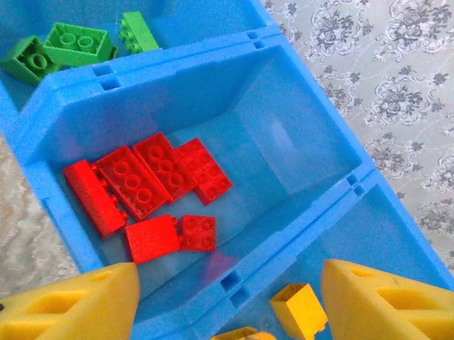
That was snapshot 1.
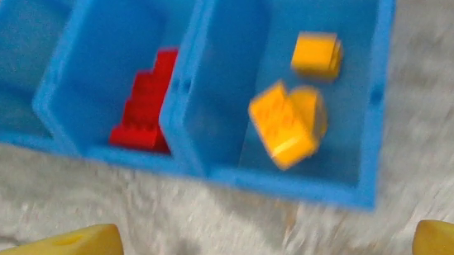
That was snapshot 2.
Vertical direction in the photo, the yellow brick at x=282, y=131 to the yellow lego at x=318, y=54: up.
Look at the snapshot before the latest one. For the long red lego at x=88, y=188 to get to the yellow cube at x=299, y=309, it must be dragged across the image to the right.
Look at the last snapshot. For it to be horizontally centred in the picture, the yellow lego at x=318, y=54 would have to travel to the left.
